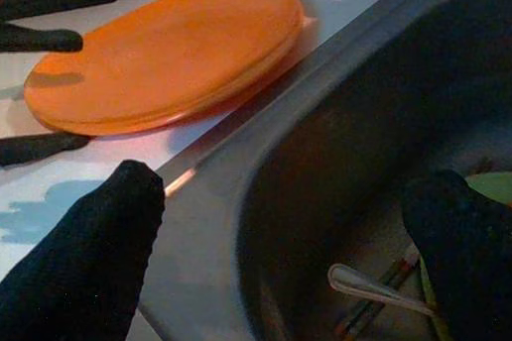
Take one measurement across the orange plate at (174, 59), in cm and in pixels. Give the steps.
Actual span ~ 22.0 cm
Edge pixels: (41, 120), (299, 2)
Span in pixels = sqrt((299 - 41)**2 + (120 - 2)**2) = 284 px
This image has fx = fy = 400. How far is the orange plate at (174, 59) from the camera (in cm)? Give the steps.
Depth = focal length * actual span / span in pixels = 400 * 22.0 / 284 = 31.0 cm
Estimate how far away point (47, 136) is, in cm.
28.3
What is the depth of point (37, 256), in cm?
6.6
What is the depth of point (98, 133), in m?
0.273
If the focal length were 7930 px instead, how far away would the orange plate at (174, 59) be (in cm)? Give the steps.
Depth = focal length * actual span / span in pixels = 7930 * 22.0 / 284 = 614.3 cm
